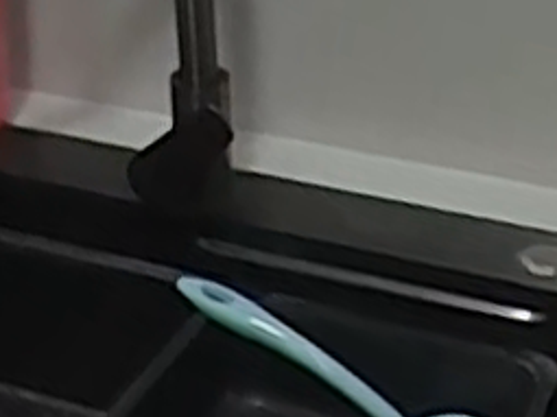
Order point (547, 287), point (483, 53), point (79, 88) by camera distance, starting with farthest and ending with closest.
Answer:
point (79, 88) > point (483, 53) > point (547, 287)

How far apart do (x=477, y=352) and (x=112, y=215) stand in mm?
267

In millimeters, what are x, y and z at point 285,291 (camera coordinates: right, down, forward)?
(4, 56, 894)

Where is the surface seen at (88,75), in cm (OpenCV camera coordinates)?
(-14.5, -10.2, 99.4)

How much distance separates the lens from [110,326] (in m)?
0.967

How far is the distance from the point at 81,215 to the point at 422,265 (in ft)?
0.828

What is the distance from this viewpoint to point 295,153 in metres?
0.933

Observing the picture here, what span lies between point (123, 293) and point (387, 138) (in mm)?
237

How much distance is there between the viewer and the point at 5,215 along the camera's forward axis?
97.5 cm

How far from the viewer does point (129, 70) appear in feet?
3.114

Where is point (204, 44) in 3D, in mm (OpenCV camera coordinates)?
(-48, -105, 837)

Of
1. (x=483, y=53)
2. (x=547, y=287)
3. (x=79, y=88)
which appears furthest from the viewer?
(x=79, y=88)

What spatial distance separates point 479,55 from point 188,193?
0.226 m

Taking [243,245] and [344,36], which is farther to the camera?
[344,36]

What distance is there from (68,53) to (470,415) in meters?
0.403

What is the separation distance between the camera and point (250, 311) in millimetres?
871

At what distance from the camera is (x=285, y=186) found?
3.091 ft

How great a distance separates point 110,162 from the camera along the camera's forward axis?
37.70 inches

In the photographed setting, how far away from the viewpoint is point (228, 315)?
87.5 centimetres

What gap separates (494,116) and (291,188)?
15.6 cm

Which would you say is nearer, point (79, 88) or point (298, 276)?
point (298, 276)

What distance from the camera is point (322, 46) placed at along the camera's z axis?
3.371 ft

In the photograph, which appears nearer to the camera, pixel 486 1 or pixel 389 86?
pixel 486 1
